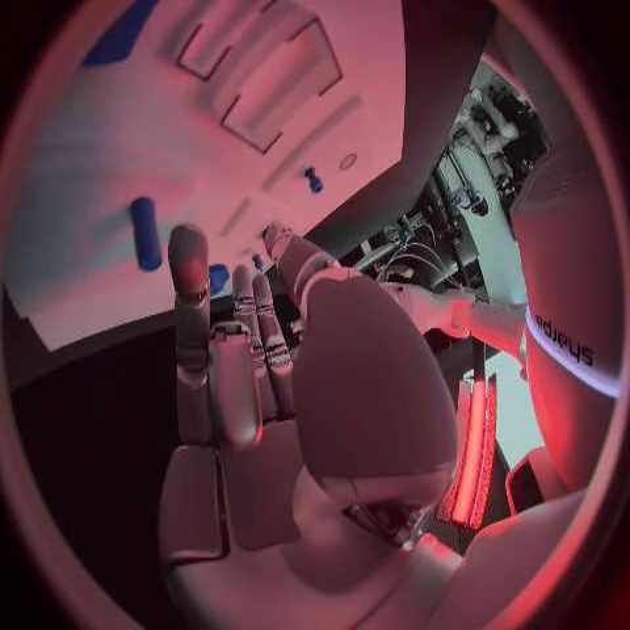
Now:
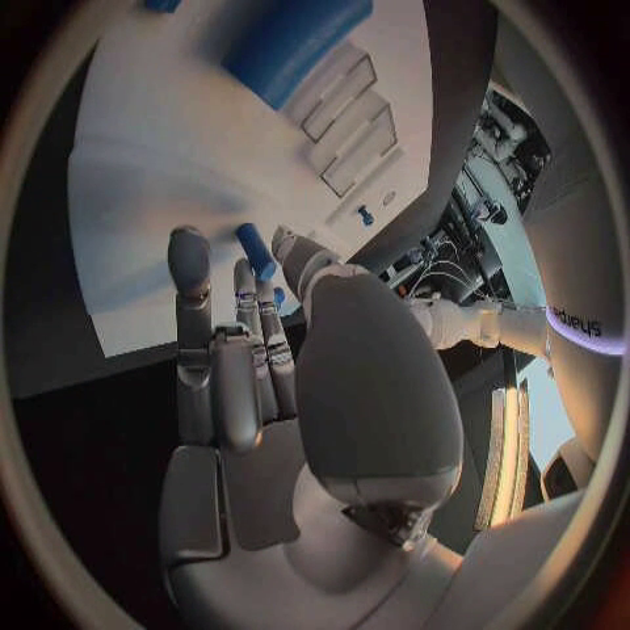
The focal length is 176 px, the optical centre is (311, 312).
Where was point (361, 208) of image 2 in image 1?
[308, 170]
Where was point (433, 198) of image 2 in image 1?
[410, 175]
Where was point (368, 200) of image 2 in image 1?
[315, 160]
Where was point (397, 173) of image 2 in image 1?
[356, 132]
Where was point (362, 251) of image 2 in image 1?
[322, 224]
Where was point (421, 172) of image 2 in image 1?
[393, 139]
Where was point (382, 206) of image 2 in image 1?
[338, 171]
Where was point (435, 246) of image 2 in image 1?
[411, 227]
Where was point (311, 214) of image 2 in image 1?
[238, 177]
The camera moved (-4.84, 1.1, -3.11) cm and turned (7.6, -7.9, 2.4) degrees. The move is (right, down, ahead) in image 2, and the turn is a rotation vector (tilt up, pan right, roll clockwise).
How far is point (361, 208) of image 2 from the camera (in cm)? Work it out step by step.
Match in image 1: (308, 170)
Lens distortion: too large to triangulate
Depth by eye: about 20.2 cm
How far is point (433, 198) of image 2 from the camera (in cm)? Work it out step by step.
Match in image 1: (410, 175)
Lens distortion: too large to triangulate
Depth by eye: about 32.3 cm
